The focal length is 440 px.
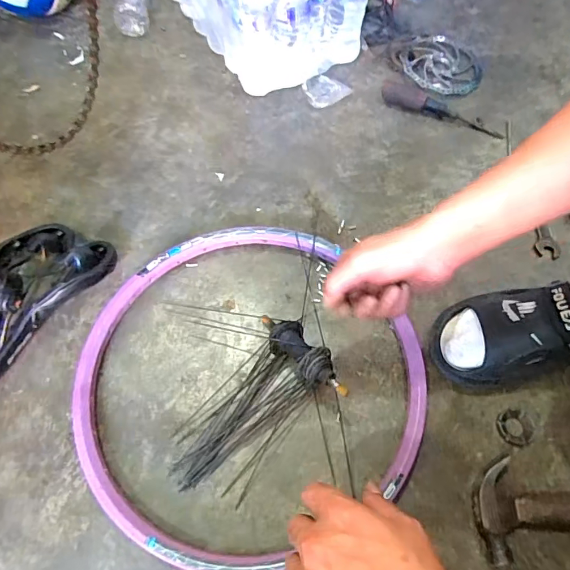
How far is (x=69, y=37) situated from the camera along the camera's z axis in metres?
0.847

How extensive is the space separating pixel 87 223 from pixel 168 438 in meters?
0.340

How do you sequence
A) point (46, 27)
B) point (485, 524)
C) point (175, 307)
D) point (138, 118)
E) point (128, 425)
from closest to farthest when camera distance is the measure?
1. point (485, 524)
2. point (128, 425)
3. point (175, 307)
4. point (138, 118)
5. point (46, 27)

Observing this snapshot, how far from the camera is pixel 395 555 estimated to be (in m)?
0.255

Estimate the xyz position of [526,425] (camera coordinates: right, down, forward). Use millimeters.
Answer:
(287, 166, 513)

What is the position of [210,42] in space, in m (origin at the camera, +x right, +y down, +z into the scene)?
(-0.140, -0.458, 0.841)

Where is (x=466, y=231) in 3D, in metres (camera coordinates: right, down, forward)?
(0.160, -0.047, 0.384)

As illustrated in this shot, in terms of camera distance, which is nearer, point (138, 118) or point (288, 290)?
point (288, 290)

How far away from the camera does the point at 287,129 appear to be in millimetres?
747

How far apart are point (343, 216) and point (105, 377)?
400 mm

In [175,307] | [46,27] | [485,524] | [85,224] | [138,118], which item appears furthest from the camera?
[46,27]

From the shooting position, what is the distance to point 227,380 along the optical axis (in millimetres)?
542

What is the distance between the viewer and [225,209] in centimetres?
66.3

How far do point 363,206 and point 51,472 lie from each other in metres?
0.540

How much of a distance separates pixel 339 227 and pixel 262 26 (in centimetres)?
32.0

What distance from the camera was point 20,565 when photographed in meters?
0.459

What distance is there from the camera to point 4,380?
1.803 ft

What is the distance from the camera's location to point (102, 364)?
0.556m

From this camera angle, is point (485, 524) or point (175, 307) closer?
point (485, 524)

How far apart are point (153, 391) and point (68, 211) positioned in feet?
1.030

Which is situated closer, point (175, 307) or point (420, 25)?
point (175, 307)

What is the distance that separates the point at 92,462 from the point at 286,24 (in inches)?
25.96

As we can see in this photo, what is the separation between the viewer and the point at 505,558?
0.439 m
